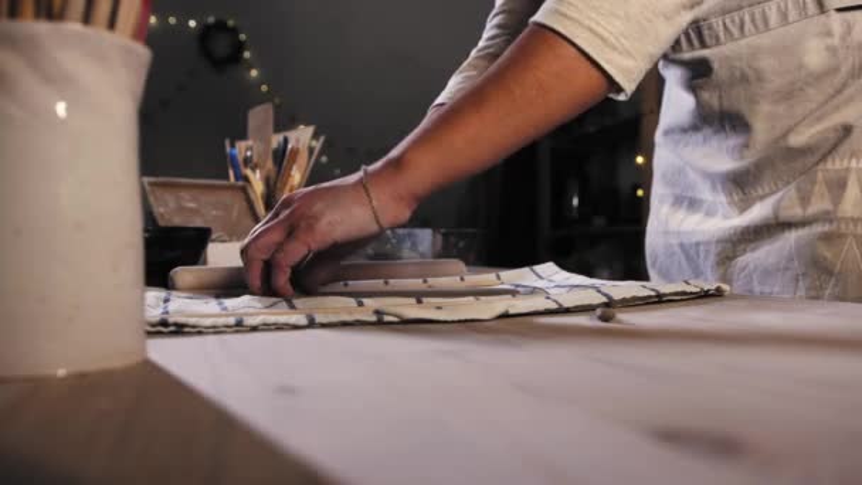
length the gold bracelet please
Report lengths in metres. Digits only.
0.06
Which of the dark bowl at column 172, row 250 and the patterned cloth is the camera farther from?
dark bowl
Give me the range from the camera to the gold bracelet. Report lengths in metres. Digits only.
1.04
